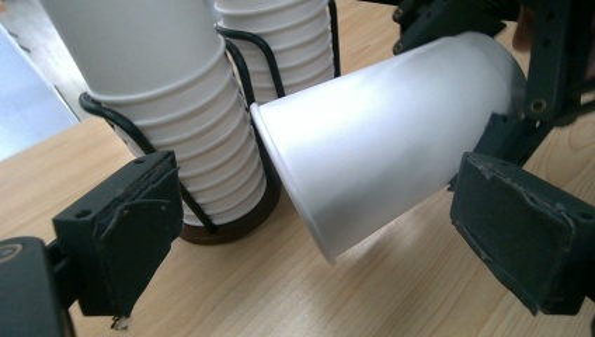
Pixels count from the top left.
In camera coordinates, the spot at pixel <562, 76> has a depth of 119mm.
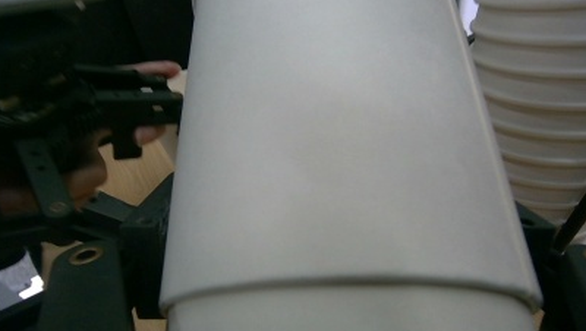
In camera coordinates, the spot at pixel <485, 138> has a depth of 75mm.
